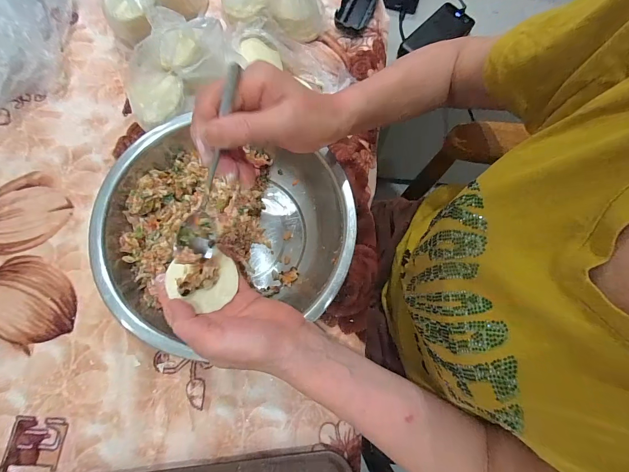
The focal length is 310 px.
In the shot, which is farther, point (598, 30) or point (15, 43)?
point (15, 43)

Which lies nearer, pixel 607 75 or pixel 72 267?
pixel 607 75

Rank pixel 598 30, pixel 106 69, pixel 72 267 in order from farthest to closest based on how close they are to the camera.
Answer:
pixel 106 69 → pixel 72 267 → pixel 598 30

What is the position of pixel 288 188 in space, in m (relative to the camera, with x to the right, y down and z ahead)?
(-0.036, -0.066, 0.423)

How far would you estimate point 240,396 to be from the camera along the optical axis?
0.363m

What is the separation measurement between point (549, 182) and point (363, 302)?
0.809ft

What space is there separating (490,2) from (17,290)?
97.0cm

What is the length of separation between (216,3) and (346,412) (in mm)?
615

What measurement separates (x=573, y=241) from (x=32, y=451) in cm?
55.1

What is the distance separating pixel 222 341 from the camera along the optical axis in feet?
0.816

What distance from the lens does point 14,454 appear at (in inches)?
13.75

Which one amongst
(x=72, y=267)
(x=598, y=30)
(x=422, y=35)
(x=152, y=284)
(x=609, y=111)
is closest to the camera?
(x=609, y=111)

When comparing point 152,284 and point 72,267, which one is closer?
point 152,284

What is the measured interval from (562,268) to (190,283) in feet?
0.965

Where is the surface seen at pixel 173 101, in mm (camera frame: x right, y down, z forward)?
(-168, -160, 364)

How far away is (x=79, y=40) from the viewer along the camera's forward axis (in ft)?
1.592

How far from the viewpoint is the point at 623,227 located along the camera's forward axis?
16.1cm

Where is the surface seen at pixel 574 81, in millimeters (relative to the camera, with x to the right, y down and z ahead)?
(189, -112, 218)

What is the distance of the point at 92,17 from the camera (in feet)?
1.611

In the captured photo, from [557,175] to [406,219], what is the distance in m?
0.285

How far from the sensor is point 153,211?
1.192ft

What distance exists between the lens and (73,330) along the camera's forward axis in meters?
0.380

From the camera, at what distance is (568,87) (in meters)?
0.223
